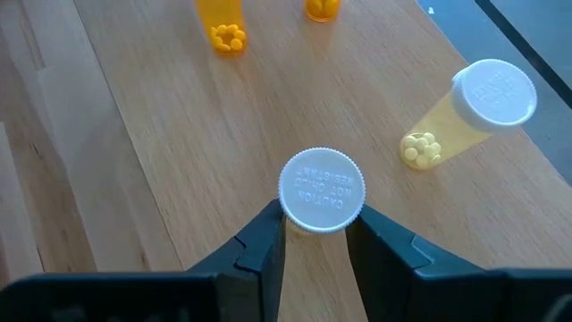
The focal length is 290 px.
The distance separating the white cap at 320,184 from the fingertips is 22 millimeters.
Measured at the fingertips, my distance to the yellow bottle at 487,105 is 68 millimeters.
